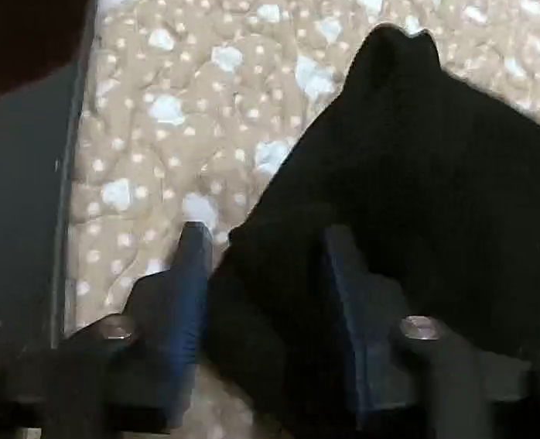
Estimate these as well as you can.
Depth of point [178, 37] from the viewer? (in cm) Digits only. 15.8
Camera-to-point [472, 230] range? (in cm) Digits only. 13.2
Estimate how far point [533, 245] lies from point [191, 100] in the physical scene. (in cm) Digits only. 11.9
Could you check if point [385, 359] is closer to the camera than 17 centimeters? yes
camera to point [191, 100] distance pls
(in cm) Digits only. 14.9
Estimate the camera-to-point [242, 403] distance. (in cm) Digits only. 11.6
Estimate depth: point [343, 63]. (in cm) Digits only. 17.3
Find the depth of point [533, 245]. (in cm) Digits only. 13.3
